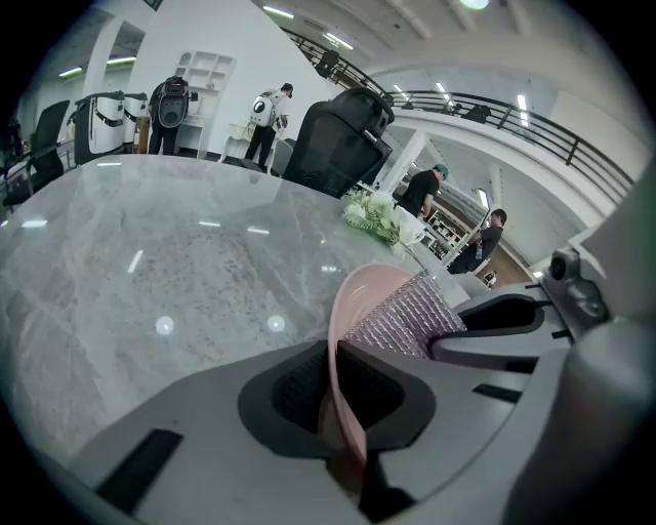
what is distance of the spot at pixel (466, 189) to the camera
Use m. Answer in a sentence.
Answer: The z-distance from the camera to the spot at pixel (466, 189) is 3.210 metres.
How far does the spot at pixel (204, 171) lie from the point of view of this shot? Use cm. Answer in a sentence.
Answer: The z-distance from the camera to the spot at pixel (204, 171) is 23.1 centimetres.
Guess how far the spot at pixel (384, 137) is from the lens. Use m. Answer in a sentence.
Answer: Seen from the camera, the spot at pixel (384, 137) lies at a depth of 3.705 metres.
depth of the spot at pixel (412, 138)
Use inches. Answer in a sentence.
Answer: The range from the camera to the spot at pixel (412, 138) is 95.3 inches.
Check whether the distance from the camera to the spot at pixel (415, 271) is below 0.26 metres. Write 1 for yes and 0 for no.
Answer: 0
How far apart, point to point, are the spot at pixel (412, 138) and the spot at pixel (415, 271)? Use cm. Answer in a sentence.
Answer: Measured point to point, the spot at pixel (412, 138) and the spot at pixel (415, 271) are 362.4 centimetres apart.
